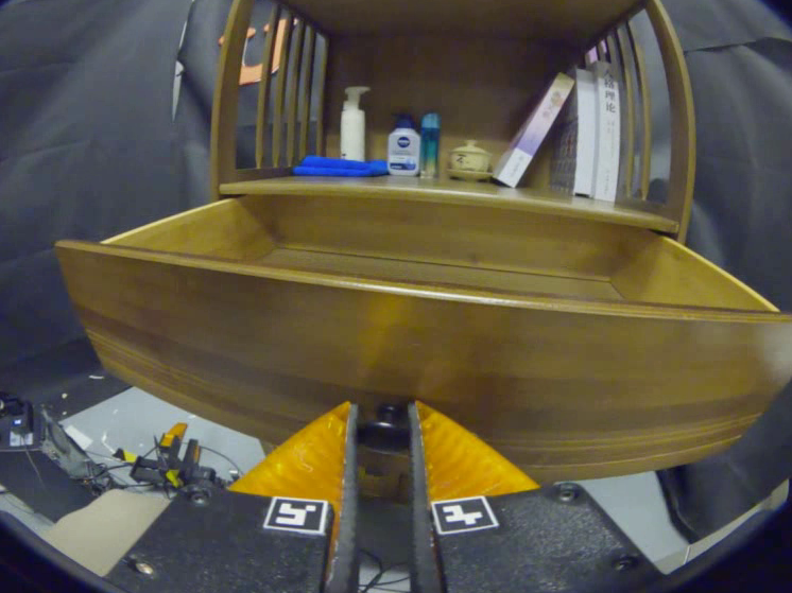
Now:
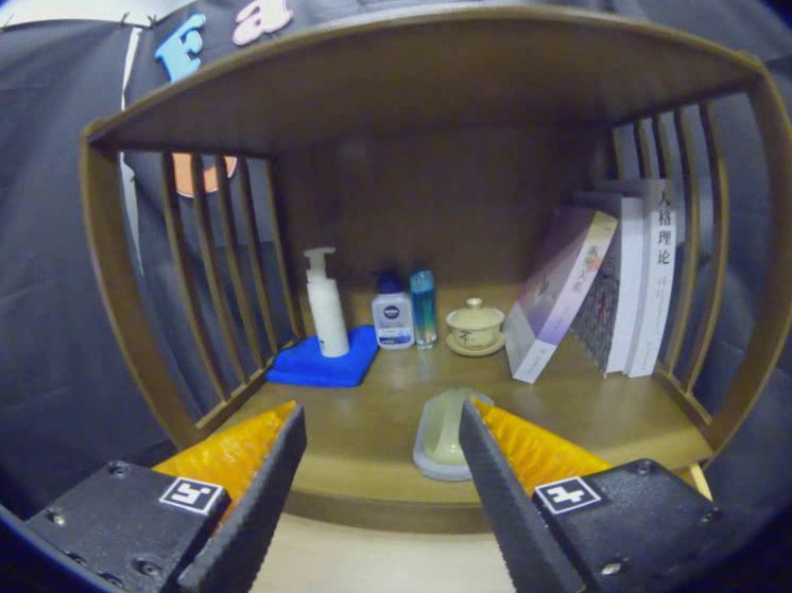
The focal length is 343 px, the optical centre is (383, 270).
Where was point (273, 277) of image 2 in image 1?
[314, 112]
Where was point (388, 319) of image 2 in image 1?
[399, 148]
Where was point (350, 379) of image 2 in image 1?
[365, 171]
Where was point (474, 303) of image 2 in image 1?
[469, 143]
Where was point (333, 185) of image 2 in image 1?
[376, 58]
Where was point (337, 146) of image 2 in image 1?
[384, 35]
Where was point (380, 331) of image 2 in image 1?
[392, 157]
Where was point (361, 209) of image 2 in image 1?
[393, 75]
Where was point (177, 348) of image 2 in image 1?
hidden
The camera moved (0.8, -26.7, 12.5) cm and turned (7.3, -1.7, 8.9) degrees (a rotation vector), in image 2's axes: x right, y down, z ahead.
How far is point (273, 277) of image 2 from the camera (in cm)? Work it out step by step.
In image 1: (314, 112)
Lens distortion: too large to triangulate
Estimated depth ≈ 53.7 cm
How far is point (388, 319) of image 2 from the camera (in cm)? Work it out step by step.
In image 1: (399, 148)
Lens distortion: too large to triangulate
Estimated depth ≈ 49.9 cm
